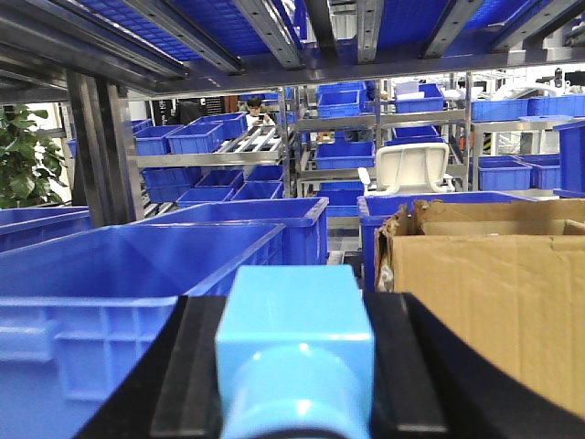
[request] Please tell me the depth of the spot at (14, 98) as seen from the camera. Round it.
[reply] approx. 112 cm
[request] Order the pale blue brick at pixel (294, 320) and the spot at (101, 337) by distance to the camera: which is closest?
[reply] the pale blue brick at pixel (294, 320)
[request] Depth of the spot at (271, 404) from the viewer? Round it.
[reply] approx. 7 cm
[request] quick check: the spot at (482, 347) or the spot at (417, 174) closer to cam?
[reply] the spot at (482, 347)
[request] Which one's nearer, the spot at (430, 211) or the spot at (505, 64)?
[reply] the spot at (430, 211)
